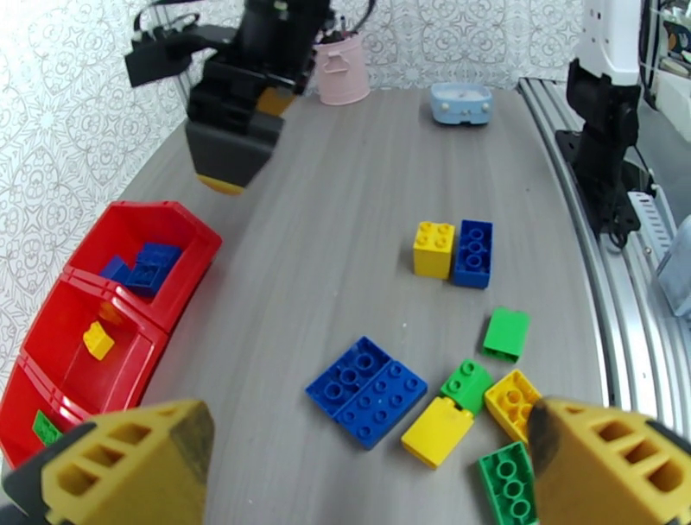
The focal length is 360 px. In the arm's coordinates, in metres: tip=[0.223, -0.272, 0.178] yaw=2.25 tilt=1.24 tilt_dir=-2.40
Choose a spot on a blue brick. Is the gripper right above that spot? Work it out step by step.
Blue brick: pixel (367, 389)
Where the gripper would land: (404, 484)
Error right in the picture ~ -0.021 m
Error up in the picture ~ 0.071 m
Picture right, in the arm's axes = (cos(yaw), sin(yaw)) = (cos(2.25), sin(2.25)) = (-0.628, 0.778)
Picture up, in the arm's axes = (-sin(yaw), cos(yaw)) = (-0.778, -0.628)
Move = error right * picture right + error up * picture up = -0.021 * (-0.628, 0.778) + 0.071 * (-0.778, -0.628) = (-0.042, -0.061) m
Target = tip + move = (0.223, -0.272) + (-0.042, -0.061) = (0.181, -0.333) m
Length of the move = sqrt((-0.042)**2 + (-0.061)**2) = 0.074 m
Lined up (within 0.02 m)? 0.074 >= 0.02, so no
